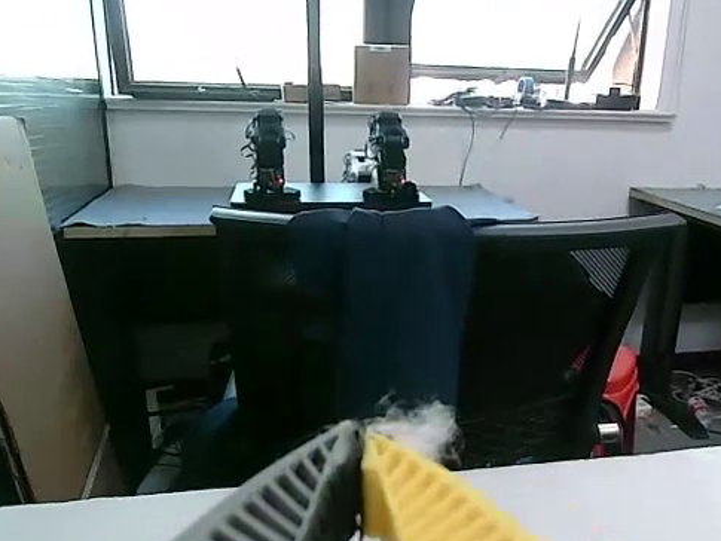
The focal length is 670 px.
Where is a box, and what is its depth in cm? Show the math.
Pixel: (382, 66)
Opposite edges: (356, 75), (409, 75)
Size in the image = 409 - 356 = 53 px
Actual size ≈ 13.9 cm
Distance from the camera = focal length · actual size / size in the image = 670 · 13.9 / 53 = 175.7 cm
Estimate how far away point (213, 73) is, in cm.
177.8
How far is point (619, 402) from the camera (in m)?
1.339
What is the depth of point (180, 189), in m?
1.797
